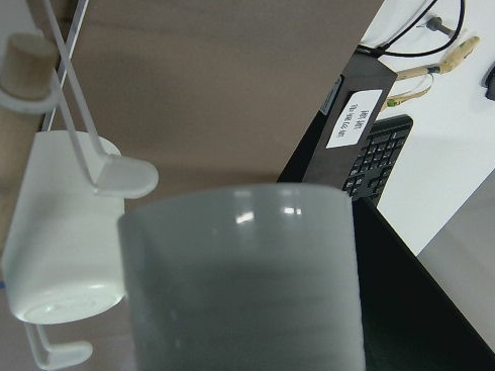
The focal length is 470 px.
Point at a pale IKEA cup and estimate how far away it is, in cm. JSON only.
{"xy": [243, 286], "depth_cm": 11.3}
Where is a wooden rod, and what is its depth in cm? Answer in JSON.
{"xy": [30, 59], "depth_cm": 12.4}
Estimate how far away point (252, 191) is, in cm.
11.8
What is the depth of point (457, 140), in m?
0.829
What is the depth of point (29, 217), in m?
0.222
